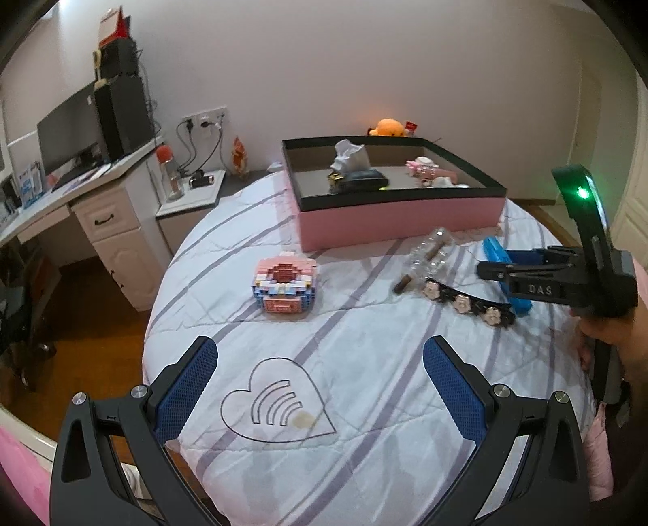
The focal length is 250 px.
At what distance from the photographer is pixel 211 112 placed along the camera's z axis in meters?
0.99

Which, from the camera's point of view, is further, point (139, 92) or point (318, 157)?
point (139, 92)

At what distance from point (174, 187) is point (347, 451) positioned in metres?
1.16

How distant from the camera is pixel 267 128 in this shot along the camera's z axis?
1.12 m

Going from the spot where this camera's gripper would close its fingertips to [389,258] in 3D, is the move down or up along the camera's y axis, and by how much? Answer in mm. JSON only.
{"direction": "up", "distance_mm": 42}

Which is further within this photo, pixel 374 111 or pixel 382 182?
pixel 374 111

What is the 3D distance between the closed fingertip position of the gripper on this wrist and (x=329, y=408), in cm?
5.2

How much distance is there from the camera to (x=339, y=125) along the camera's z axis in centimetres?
118.7

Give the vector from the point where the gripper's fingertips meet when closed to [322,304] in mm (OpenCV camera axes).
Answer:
(4, -4, 67)

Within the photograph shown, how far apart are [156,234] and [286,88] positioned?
0.92 m

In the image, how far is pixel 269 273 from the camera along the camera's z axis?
0.647 ft

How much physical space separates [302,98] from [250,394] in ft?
4.26

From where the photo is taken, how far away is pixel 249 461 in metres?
0.11

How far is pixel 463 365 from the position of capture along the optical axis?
0.08 metres

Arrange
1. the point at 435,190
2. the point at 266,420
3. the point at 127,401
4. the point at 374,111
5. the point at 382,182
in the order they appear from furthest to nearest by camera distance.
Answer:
the point at 374,111, the point at 435,190, the point at 382,182, the point at 266,420, the point at 127,401

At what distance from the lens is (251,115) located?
105.8cm

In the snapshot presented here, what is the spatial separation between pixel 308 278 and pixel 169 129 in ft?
4.26

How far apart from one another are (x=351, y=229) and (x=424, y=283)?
87 millimetres

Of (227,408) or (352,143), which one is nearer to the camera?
(227,408)

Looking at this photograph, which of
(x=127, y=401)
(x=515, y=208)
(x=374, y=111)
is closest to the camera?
(x=127, y=401)

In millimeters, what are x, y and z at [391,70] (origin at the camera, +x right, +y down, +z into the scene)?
(401, -1060, 1001)

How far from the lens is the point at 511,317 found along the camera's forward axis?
0.532 ft

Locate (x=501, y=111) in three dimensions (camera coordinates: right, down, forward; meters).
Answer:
(1.367, -1.151, 1.198)

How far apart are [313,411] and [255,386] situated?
0.04 meters

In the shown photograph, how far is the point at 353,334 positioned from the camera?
0.17 meters

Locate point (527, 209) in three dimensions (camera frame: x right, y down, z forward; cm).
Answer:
(211.4, -56.6, 181.0)

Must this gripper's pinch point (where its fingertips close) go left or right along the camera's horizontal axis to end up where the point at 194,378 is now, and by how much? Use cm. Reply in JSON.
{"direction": "left", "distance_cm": 4.8}
